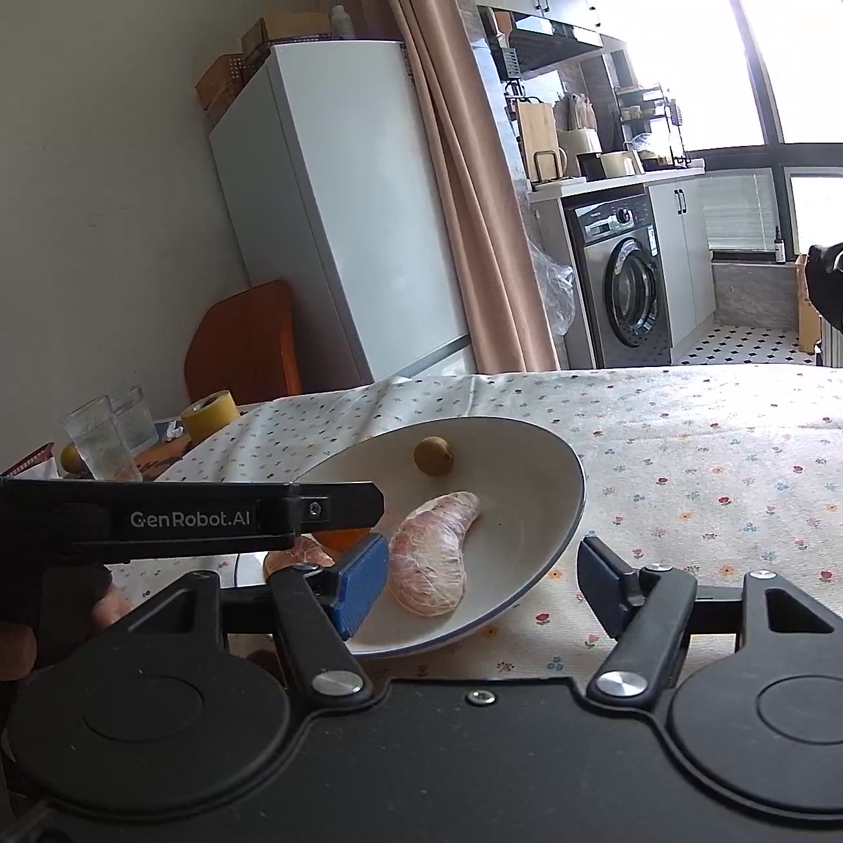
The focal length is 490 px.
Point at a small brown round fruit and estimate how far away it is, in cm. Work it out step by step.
Position in the image: (434, 456)
Edge pixels: (413, 456), (453, 456)
Span in the image = 453 - 413 = 40 px
Real span: about 2.9 cm
Distance = focal length * real span / span in the image = 490 * 2.9 / 40 = 35.5 cm
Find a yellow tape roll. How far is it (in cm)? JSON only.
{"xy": [211, 415], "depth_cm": 56.9}
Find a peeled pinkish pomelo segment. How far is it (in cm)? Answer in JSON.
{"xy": [431, 558], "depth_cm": 24.9}
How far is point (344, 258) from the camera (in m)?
1.006
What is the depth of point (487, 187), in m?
1.179
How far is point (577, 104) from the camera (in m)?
2.146
